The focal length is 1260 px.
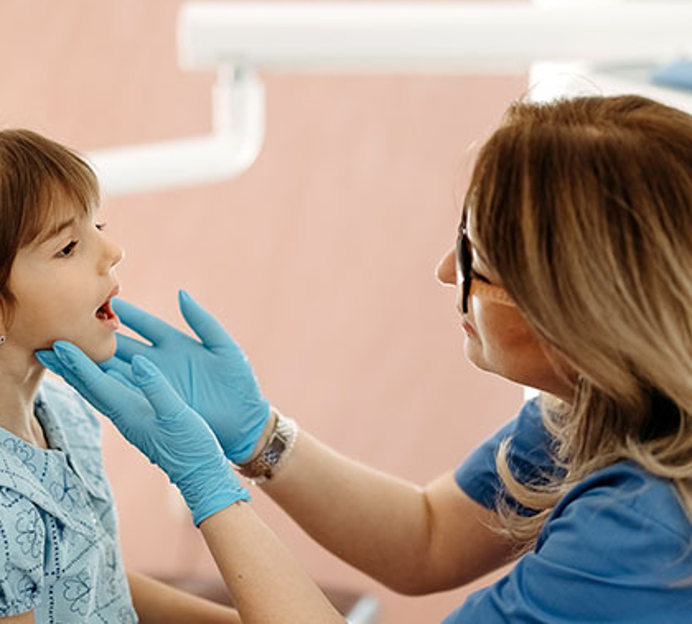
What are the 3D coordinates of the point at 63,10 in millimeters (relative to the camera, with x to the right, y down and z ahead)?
(-612, -653, 2700)

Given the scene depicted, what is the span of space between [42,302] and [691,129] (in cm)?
62

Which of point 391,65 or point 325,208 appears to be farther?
point 325,208

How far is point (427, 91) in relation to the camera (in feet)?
8.53

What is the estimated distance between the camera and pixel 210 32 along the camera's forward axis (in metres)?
1.63

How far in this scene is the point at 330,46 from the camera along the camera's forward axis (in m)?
1.64

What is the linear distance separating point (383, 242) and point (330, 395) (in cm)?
37

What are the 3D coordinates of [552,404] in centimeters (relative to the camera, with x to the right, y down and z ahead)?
(23, 10, 138)

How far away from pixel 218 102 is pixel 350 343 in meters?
1.10

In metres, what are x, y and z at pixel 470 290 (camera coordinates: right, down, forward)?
(0.12, -0.02, 1.17)

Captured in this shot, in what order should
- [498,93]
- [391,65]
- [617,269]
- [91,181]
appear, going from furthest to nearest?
1. [498,93]
2. [391,65]
3. [91,181]
4. [617,269]

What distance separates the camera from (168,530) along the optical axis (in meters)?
2.90

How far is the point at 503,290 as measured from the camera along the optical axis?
1125 mm

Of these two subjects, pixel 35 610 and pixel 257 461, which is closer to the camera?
pixel 35 610

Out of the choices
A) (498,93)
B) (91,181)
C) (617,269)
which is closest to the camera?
(617,269)

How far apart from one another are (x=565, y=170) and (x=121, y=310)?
1.90 ft

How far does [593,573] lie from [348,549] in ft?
1.86

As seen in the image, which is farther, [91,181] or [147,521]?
[147,521]

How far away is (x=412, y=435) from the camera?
277 centimetres

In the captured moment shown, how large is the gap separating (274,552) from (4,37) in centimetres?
190

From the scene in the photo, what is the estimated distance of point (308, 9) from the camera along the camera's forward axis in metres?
1.64

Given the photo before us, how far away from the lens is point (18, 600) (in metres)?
1.14

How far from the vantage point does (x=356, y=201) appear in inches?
105
